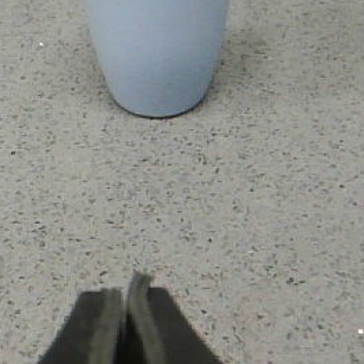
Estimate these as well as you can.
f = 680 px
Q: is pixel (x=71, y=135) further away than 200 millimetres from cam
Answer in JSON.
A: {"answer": true}
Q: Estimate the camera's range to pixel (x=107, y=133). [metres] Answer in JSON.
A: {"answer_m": 0.351}
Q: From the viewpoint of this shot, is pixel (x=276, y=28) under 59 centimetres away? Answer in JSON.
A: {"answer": true}
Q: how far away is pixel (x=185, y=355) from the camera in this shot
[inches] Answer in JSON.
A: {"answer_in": 3.7}
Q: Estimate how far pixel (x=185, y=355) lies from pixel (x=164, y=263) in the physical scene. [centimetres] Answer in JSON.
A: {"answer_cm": 19.6}
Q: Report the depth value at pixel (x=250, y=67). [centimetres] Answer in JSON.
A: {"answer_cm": 39.2}
